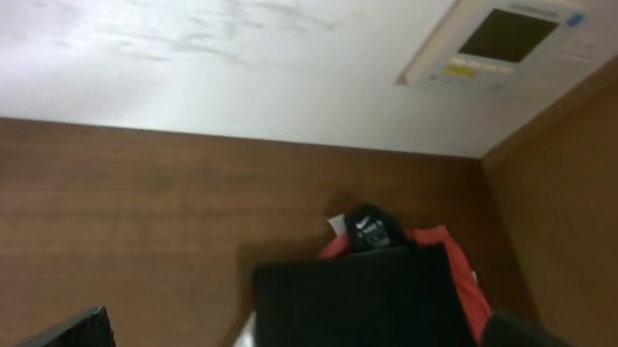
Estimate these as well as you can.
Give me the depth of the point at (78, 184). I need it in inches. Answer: 15.5 in.
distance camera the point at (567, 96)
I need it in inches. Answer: 19.6 in.
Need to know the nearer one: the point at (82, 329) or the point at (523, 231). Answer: The point at (82, 329).
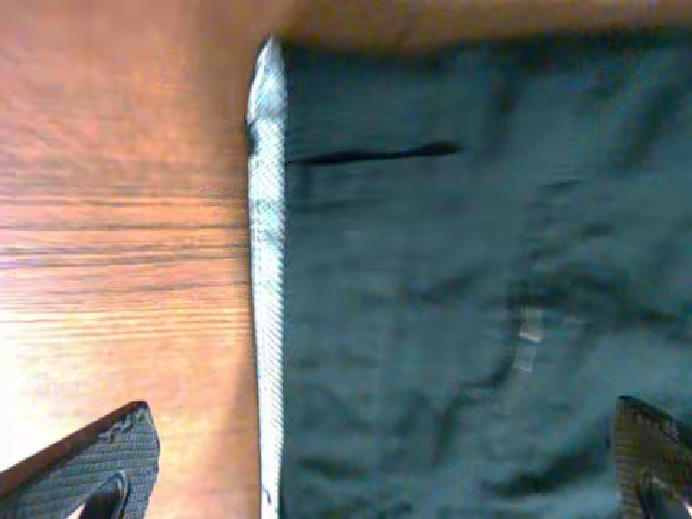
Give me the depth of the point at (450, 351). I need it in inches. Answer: 8.4 in.
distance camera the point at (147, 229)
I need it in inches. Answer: 6.5 in.
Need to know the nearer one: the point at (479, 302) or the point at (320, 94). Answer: The point at (320, 94).
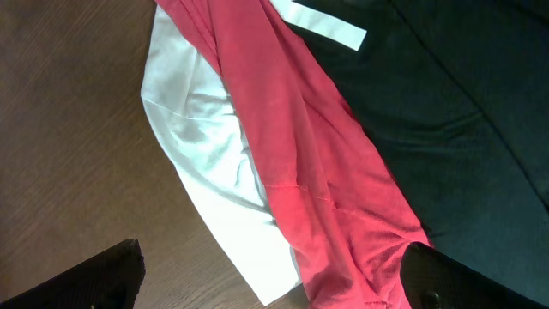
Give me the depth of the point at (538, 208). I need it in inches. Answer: 8.0 in.
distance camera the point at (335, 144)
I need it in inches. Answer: 8.8 in.
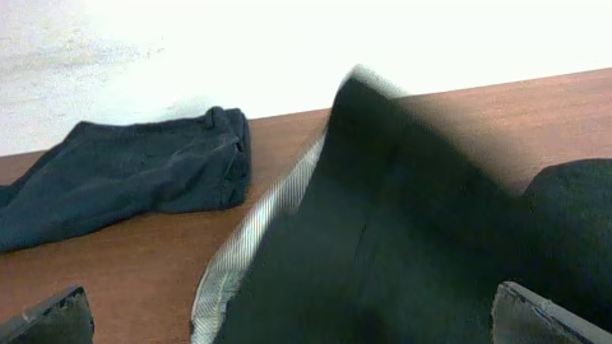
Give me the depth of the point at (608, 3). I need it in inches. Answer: 23.0 in.
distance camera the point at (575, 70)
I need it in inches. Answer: 24.9 in.
